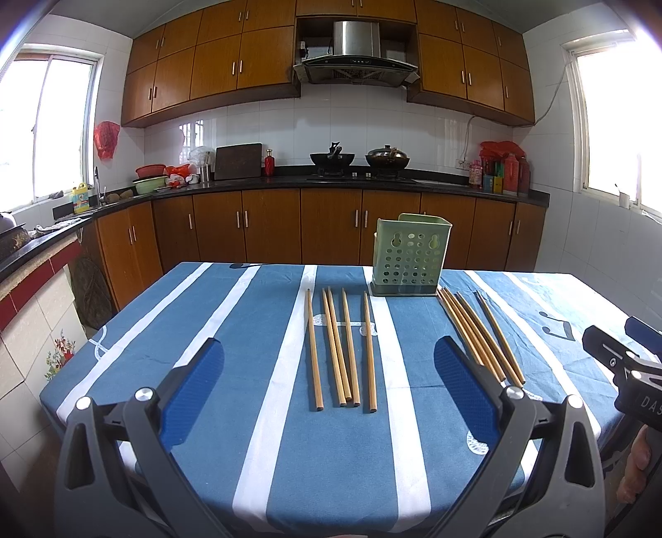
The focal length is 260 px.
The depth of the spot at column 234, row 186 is 1.5 meters.
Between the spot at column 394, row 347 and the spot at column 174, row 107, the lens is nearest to the spot at column 394, row 347.
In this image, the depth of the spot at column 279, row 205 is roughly 1.5 meters.
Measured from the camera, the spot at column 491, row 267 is 1.7 meters away.
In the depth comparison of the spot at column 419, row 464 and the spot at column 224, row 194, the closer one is the spot at column 419, row 464.
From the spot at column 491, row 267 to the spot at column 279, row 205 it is 1.6 meters.
